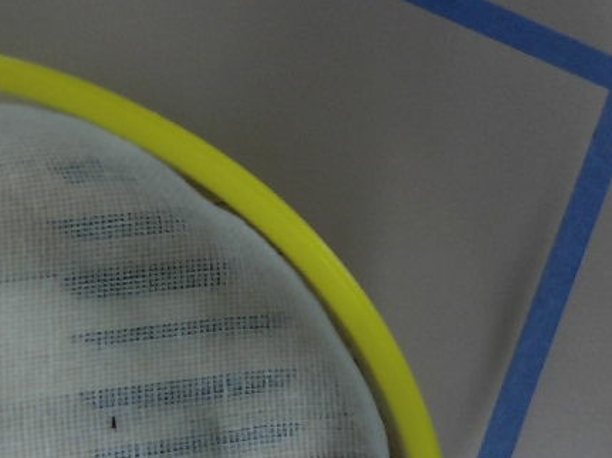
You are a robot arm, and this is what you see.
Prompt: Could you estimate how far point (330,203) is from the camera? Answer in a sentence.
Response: From the viewpoint of this photo, point (330,203) is 188 millimeters away.

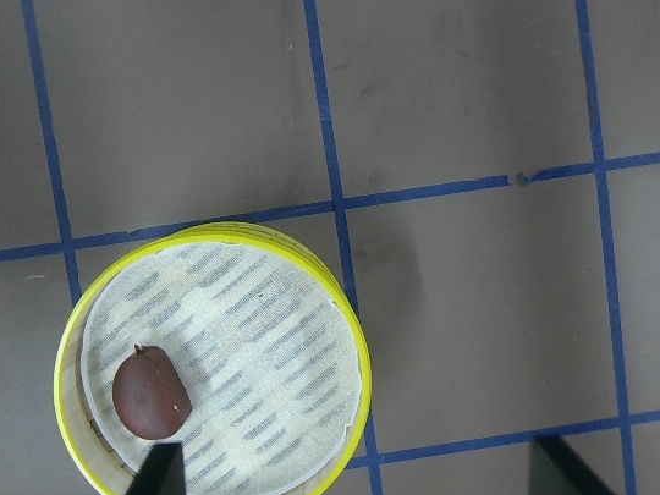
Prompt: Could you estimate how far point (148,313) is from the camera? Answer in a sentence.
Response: From the viewpoint of this photo, point (148,313) is 423 millimeters away.

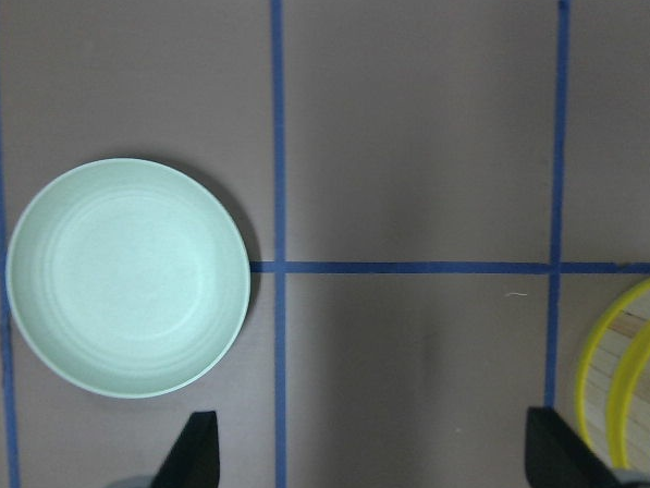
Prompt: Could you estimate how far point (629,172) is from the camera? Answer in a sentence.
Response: From the viewpoint of this photo, point (629,172) is 438 millimeters away.

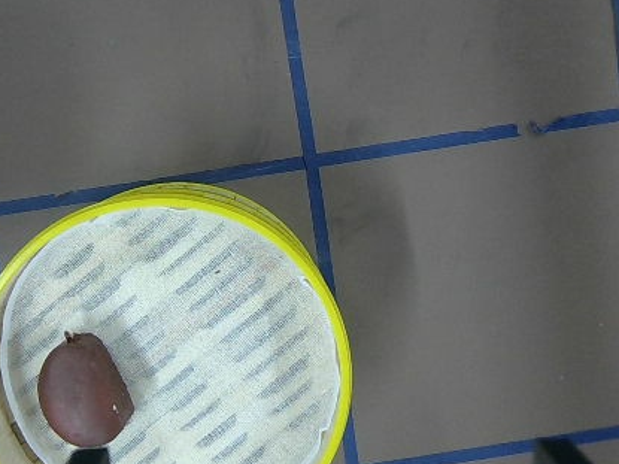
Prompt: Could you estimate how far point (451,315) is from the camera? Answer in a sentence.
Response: From the viewpoint of this photo, point (451,315) is 529 millimeters away.

